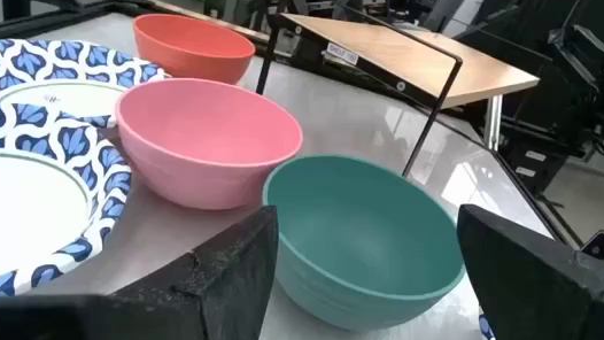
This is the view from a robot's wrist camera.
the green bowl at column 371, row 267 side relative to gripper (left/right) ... right
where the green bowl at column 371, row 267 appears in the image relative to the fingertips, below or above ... below
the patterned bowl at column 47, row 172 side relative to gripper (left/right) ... left
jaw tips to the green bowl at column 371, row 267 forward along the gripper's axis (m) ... 0.18
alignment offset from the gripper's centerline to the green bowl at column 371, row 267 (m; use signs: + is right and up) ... 0.02, -0.15
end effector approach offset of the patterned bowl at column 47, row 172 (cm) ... 18
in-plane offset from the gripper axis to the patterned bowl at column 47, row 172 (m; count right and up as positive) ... -0.25, -0.06
